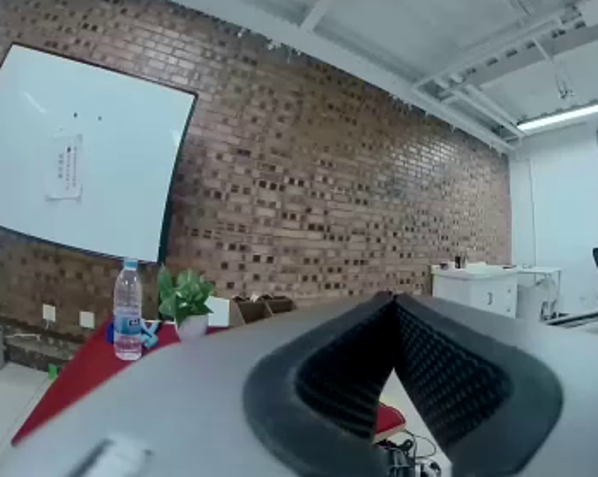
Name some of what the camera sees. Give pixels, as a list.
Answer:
- upright bottle (126,314)

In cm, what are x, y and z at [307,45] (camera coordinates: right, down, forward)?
(-3.1, -156.3, 181.6)

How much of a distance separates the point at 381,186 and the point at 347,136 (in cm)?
54.0

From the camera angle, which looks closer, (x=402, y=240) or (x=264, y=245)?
(x=264, y=245)

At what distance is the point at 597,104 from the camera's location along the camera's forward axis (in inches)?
50.16

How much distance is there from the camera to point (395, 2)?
1425mm

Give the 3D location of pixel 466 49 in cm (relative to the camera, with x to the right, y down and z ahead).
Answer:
(145.8, -174.6, 162.9)

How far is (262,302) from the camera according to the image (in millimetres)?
881

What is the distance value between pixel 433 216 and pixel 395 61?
1727 millimetres

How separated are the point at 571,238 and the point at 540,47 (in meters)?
2.650

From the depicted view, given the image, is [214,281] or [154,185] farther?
[214,281]

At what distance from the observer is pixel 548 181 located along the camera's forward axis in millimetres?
2462

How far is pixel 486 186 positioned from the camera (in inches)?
108.85

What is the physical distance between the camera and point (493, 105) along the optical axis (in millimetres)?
2024

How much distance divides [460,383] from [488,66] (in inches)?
119.82

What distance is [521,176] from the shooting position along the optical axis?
2818 mm

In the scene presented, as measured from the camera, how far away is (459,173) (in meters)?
2.546

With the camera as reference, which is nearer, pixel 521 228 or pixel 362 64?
pixel 362 64
